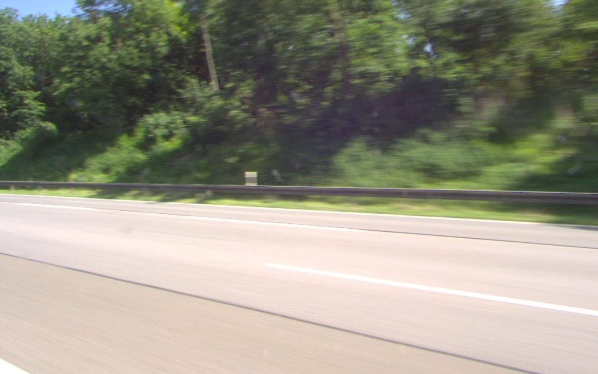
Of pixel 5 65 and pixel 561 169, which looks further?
pixel 5 65

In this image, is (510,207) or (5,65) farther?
(5,65)

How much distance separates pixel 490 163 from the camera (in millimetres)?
16847

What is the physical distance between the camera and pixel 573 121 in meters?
16.7

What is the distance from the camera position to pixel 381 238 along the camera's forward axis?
9.17m

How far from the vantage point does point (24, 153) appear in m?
44.7

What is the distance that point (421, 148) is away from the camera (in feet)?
64.5

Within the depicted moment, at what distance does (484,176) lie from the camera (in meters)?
16.6

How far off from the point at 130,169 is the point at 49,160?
44.2ft

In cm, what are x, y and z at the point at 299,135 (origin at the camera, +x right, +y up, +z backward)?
(5, 299, -2602)

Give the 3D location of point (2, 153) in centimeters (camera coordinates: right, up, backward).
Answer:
(-3020, 336, -4714)

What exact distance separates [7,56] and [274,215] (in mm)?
48434

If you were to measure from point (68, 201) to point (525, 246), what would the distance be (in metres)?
19.7

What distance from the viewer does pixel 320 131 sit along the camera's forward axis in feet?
78.9

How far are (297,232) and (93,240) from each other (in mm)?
4316

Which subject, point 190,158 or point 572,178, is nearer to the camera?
point 572,178

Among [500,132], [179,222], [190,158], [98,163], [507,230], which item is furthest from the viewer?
[98,163]

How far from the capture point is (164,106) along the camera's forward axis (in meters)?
39.6

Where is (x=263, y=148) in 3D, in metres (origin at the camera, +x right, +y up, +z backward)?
(-2.14, 2.30, -26.67)

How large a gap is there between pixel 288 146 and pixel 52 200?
11758 millimetres

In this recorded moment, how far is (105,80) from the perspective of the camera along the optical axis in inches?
1440

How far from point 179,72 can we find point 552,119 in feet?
120

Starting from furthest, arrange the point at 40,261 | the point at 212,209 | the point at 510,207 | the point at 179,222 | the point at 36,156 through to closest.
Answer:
the point at 36,156 → the point at 212,209 → the point at 510,207 → the point at 179,222 → the point at 40,261
